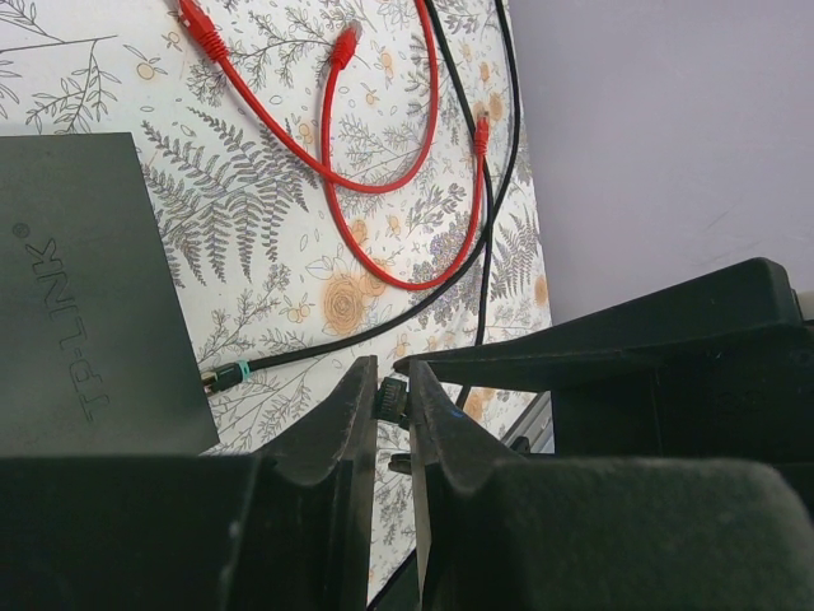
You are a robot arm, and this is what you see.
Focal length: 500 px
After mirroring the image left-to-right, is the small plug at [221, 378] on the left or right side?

right

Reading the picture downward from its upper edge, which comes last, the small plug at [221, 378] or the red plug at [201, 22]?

the small plug

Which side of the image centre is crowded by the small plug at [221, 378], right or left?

left

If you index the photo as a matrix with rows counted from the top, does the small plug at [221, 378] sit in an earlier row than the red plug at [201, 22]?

no

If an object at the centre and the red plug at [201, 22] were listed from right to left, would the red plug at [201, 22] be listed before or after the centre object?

after

